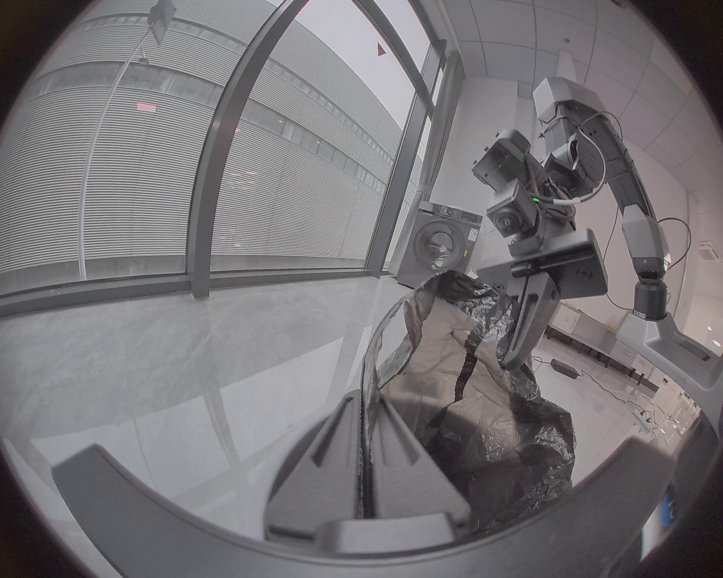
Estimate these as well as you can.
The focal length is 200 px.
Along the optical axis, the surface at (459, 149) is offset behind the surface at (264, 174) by 878 mm.
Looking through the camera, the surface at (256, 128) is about 627 mm away.
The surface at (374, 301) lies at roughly 1170 mm from the camera.
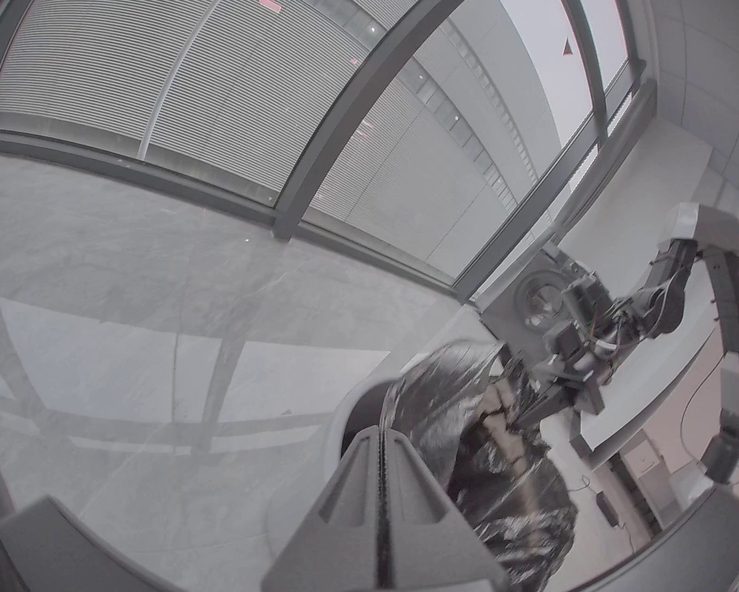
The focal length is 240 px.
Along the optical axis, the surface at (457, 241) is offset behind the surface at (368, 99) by 850 mm.
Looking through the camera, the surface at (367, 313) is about 813 mm away.
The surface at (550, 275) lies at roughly 1463 mm from the camera.
